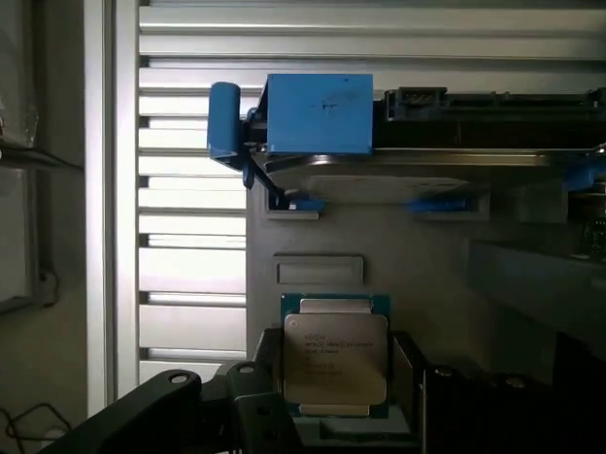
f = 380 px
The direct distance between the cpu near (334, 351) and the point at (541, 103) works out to 10.2 cm.
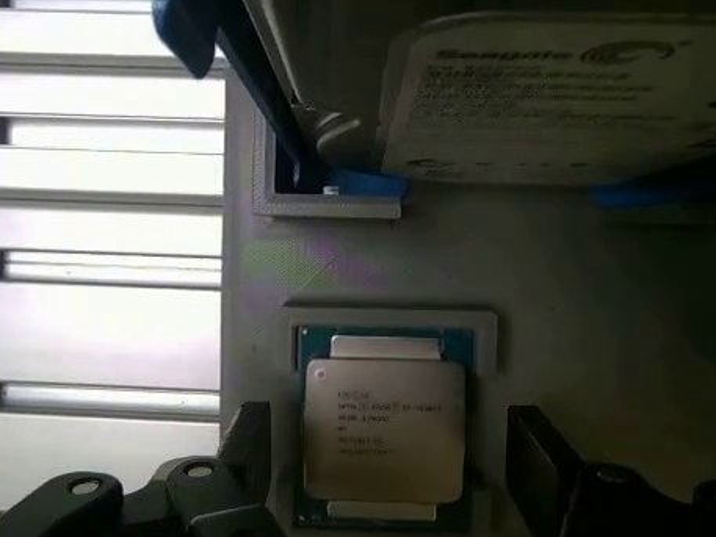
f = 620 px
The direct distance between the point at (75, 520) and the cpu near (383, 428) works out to 9.0 cm.
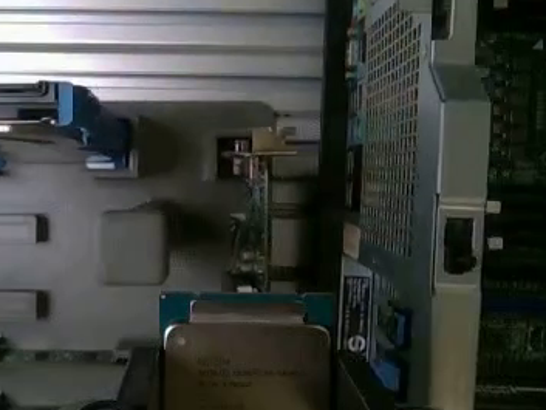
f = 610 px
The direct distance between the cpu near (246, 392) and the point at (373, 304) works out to 23.8 cm.
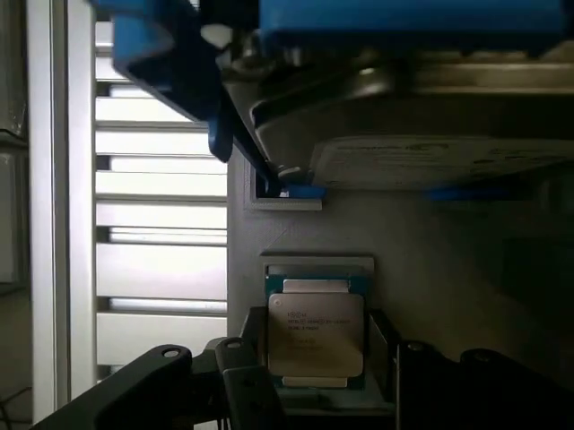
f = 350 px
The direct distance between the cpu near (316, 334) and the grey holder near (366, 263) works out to 4.9 cm.
